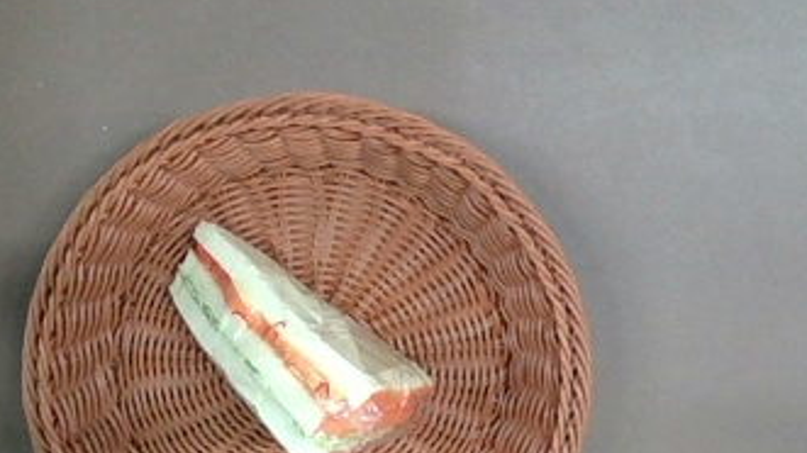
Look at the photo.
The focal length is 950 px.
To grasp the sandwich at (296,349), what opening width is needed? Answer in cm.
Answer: About 6.5 centimeters
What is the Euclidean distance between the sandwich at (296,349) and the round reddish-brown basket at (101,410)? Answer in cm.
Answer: About 12.8 centimeters
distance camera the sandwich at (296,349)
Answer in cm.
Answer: About 45.1 centimeters
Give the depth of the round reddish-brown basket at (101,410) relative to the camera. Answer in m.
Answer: About 0.507 meters
